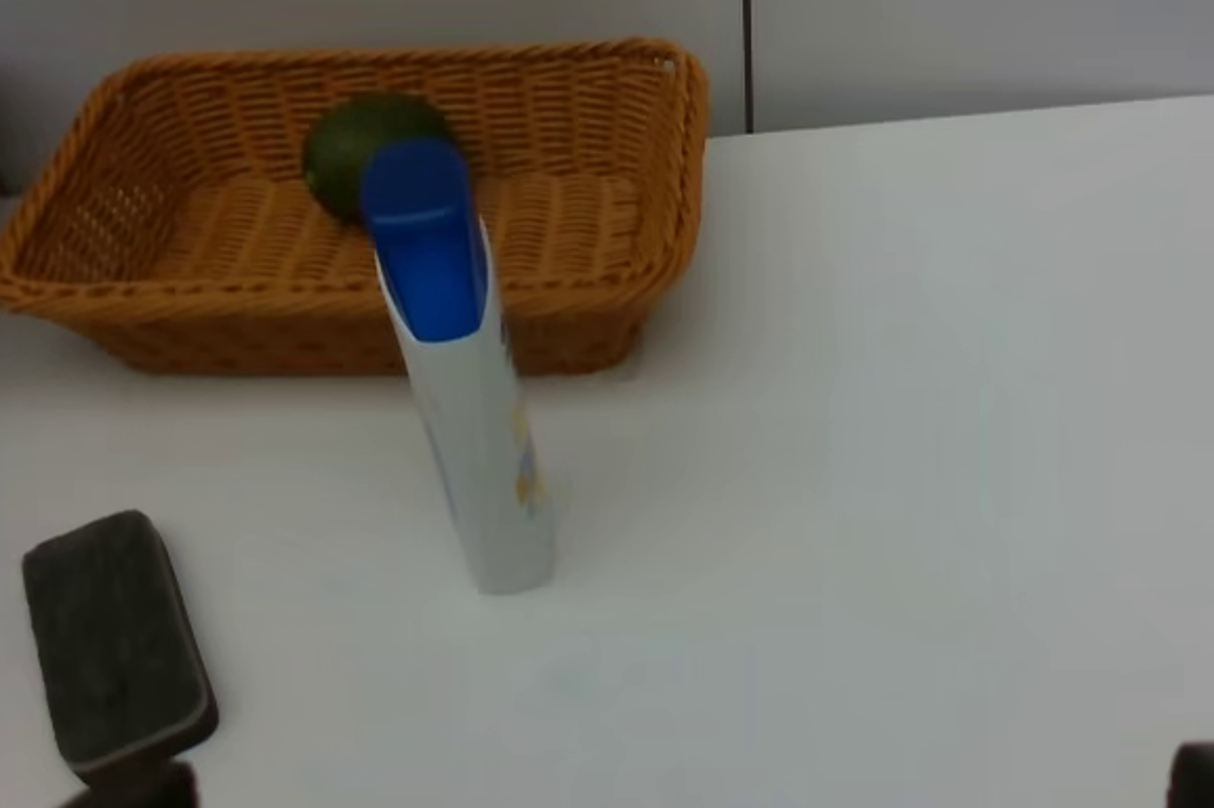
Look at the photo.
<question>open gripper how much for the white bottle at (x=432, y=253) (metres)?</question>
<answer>0.031 m</answer>
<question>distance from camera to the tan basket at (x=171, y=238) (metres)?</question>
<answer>0.629 m</answer>
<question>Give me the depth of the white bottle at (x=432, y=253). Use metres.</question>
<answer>0.358 m</answer>
